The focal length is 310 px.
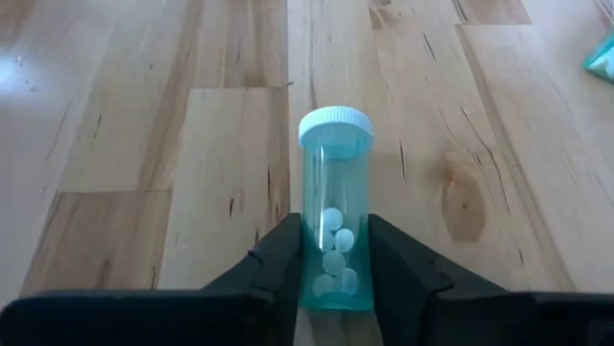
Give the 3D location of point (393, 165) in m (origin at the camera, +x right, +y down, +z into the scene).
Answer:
(0.033, -0.004, 0.121)

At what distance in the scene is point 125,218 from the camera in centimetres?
10.9

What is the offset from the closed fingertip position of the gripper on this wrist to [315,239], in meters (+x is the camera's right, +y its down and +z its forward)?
(-0.008, 0.001, -0.014)

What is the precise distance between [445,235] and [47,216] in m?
0.141

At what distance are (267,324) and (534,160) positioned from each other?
0.422ft

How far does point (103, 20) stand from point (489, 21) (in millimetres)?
198

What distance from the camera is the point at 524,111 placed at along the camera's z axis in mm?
135

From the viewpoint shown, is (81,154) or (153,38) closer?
(81,154)

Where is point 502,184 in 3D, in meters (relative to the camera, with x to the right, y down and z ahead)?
(0.075, 0.003, 0.119)

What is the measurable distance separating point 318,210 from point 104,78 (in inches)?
4.55

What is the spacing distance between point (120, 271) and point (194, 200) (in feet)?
0.106

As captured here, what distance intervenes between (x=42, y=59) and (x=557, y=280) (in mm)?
228

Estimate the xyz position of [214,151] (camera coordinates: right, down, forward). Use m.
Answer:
(-0.037, -0.009, 0.122)

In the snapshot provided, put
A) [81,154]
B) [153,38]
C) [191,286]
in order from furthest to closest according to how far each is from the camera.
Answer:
1. [153,38]
2. [81,154]
3. [191,286]

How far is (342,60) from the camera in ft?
0.478

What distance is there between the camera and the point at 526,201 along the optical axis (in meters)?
0.116

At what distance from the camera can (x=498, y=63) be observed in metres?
0.147

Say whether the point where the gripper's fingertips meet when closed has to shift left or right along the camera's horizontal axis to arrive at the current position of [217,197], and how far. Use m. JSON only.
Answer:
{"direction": "left", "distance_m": 0.044}

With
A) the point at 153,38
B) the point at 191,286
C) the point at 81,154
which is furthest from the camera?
the point at 153,38

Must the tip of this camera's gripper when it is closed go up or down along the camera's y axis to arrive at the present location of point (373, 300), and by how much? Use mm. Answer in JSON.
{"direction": "down", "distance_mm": 18}

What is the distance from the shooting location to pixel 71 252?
10.3cm

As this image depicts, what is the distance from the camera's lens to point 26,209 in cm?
10.9

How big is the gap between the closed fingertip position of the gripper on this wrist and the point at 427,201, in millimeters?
35

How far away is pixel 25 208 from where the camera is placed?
0.110 meters

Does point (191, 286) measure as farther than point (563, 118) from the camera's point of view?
No

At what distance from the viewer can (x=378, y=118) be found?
13.1 centimetres
